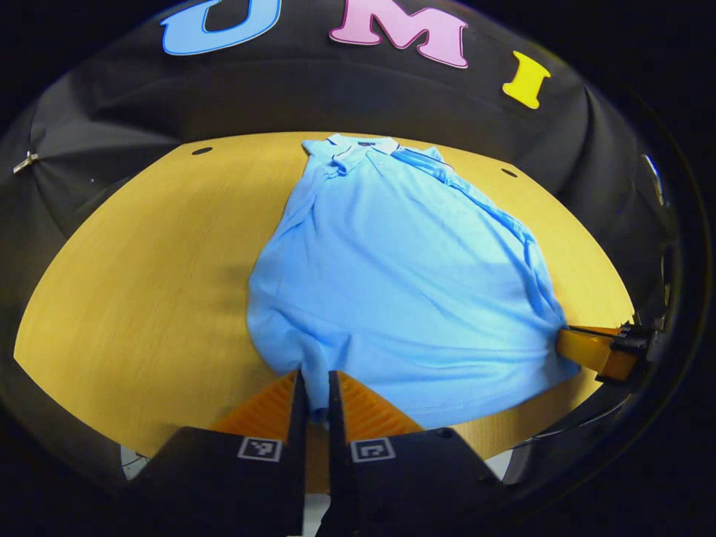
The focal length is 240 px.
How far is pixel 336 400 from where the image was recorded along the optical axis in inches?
3.93

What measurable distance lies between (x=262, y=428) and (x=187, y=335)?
11.4cm

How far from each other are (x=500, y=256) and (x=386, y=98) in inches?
20.34

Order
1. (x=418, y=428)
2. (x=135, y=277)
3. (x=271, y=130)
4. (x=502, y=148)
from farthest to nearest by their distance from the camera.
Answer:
(x=502, y=148), (x=271, y=130), (x=135, y=277), (x=418, y=428)

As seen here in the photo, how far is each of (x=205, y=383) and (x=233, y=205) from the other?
0.235 meters

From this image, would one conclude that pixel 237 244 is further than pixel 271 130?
No

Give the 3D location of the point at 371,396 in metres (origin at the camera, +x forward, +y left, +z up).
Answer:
(0.104, -0.009, -0.071)

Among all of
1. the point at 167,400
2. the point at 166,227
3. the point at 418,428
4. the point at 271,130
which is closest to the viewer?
the point at 418,428

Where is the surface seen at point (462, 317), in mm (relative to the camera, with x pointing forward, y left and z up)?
(184, -87, -45)

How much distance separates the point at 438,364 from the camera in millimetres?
152

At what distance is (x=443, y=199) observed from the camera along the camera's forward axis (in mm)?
318

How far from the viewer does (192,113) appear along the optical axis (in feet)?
1.248

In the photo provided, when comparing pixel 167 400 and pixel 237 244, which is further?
pixel 237 244

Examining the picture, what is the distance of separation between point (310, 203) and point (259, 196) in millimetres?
76

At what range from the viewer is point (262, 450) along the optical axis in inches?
2.04

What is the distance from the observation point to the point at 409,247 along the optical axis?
0.236 m

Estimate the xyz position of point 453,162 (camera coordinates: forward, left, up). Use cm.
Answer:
(50.1, -24.1, 28.8)

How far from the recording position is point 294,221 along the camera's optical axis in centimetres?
23.9

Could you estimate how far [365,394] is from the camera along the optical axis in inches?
4.14

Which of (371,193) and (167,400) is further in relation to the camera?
(371,193)

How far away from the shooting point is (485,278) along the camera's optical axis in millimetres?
219

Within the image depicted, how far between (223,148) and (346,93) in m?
0.333

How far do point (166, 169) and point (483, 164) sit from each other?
79.4cm
